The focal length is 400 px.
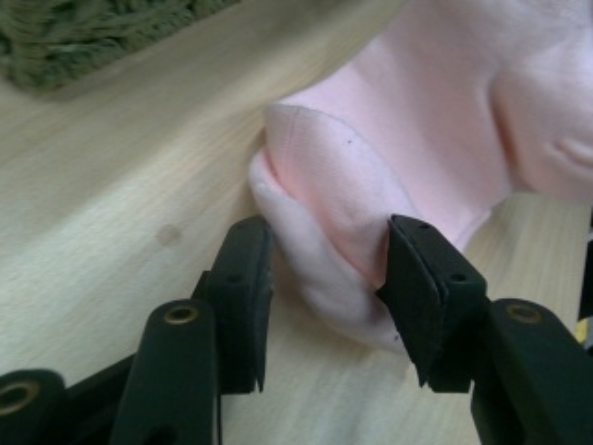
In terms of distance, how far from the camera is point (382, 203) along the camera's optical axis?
9.7 centimetres

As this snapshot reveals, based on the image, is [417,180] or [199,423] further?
[417,180]

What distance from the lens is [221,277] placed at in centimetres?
7.2

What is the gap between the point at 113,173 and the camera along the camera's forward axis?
105 millimetres

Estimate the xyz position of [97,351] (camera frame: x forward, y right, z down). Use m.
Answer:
(0.088, -0.044, 0.029)

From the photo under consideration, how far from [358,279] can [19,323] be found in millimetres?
75

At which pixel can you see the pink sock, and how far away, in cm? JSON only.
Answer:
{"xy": [454, 112], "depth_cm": 12.8}

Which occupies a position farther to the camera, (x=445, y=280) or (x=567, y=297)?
(x=567, y=297)

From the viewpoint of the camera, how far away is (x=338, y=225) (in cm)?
9.6

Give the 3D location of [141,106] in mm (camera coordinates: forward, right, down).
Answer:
(116, -45, -34)

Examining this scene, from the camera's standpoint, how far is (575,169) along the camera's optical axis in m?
0.12

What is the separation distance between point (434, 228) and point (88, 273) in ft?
0.26

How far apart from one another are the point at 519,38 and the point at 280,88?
0.249 ft

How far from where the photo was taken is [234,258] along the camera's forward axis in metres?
0.08

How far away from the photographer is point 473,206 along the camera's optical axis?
0.14 metres

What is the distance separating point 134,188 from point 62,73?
0.03m

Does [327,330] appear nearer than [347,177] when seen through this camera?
No

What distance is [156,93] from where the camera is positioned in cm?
12.0
